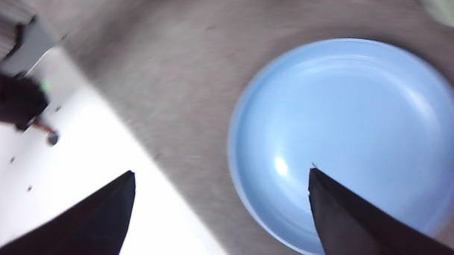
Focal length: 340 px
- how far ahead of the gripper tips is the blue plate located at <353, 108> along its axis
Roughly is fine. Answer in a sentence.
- The remaining forward travel before the fingers are even with the blue plate located at <353, 108> is 8 inches.
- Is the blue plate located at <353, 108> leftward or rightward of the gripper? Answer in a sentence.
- Relative to the gripper, the blue plate located at <353, 108> is on the right.
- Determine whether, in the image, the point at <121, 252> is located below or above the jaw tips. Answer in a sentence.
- The point at <121, 252> appears below the jaw tips in the image.
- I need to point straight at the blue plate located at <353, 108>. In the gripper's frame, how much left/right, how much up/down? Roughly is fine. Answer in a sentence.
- In the gripper's own frame, pointing the fingers straight at the blue plate located at <353, 108> calls for a shift of 5 inches to the right and 2 inches down.
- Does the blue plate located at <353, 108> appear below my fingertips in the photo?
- No.
